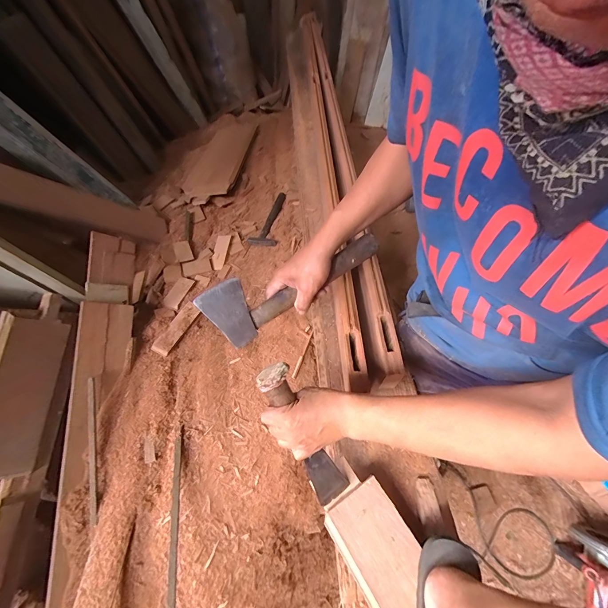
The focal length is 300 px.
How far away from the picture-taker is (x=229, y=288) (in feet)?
1.587

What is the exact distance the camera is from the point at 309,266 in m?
0.471

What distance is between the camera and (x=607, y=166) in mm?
144

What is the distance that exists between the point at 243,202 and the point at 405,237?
3.639 ft

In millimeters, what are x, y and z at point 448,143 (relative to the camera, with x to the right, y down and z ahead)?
(124, -138, 254)

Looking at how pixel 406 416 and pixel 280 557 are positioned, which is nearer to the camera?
pixel 406 416

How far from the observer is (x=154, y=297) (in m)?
0.837

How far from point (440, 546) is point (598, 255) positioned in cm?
45.1

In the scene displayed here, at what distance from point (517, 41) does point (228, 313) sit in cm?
43.2

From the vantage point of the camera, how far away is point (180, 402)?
2.260ft

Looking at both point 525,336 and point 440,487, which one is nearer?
point 525,336

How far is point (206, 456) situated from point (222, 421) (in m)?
0.078

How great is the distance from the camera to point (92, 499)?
634 mm

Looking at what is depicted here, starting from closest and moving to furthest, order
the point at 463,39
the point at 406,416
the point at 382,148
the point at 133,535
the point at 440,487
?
the point at 463,39
the point at 406,416
the point at 382,148
the point at 440,487
the point at 133,535

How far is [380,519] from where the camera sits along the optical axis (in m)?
0.457

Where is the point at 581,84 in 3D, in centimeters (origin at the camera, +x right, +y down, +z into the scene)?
(11.6, -9.2, 12.4)

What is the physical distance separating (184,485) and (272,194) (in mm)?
967

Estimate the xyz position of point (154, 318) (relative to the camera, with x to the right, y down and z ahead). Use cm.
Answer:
(-39.5, 3.9, 77.9)

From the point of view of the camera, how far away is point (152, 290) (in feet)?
2.797

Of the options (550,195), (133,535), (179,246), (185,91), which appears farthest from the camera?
(185,91)

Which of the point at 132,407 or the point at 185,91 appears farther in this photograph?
the point at 185,91

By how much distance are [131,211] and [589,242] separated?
1.170 m

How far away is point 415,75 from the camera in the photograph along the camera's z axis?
0.258 m
